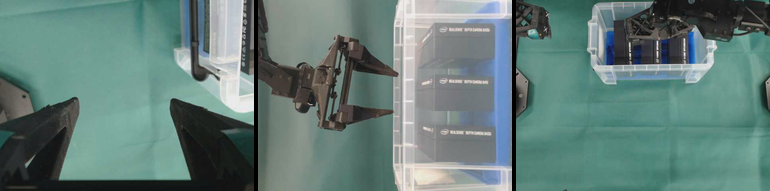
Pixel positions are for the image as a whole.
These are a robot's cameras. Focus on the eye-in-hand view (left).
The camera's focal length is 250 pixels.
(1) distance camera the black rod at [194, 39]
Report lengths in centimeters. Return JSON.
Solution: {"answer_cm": 29.6}
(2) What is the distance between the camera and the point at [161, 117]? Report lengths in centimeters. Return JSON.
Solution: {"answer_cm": 44.8}
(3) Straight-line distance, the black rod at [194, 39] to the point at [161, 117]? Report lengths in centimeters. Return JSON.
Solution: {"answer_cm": 18.5}
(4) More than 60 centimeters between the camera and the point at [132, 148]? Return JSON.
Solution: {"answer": false}
